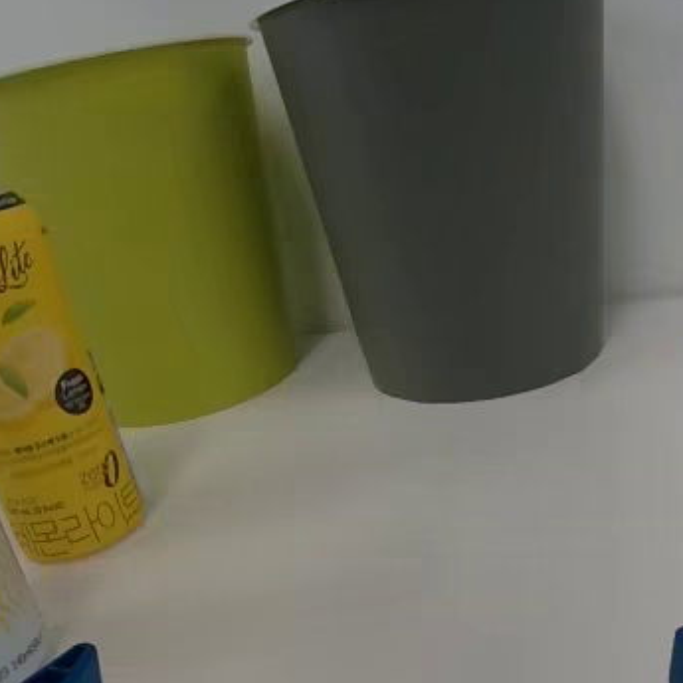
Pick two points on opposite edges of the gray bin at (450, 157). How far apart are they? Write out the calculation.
True span ≈ 16.3 cm
Opposite edges: (321, 210), (601, 148)
Span in the image = √((601 - 321)² + (210 - 148)²) = 287 px
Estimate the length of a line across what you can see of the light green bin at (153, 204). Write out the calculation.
True span ≈ 22.4 cm
Opposite edges: (94, 59), (167, 422)
Span in the image = √((167 - 94)² + (422 - 59)²) = 370 px
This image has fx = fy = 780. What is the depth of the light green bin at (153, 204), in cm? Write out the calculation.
Distance from the camera = focal length · true span / span in the image = 780 · 22.4 / 370 = 47.2 cm
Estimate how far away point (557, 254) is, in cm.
43.4
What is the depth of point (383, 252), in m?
0.437
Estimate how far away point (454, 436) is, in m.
0.423
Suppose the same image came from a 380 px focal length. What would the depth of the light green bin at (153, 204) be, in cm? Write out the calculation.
Distance from the camera = focal length · true span / span in the image = 380 · 22.4 / 370 = 23.0 cm
